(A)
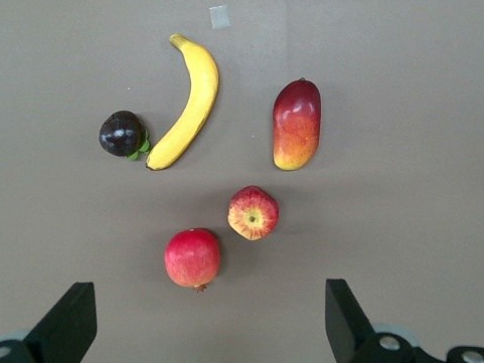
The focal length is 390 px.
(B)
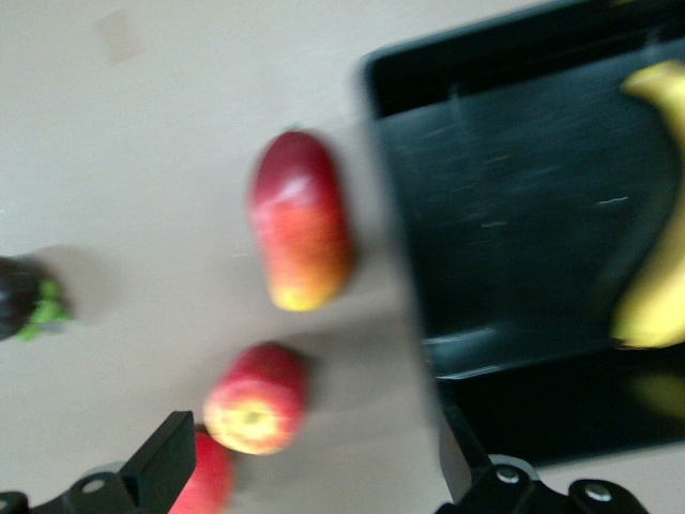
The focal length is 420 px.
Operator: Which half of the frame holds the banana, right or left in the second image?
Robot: Right.
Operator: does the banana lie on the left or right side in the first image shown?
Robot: Left.
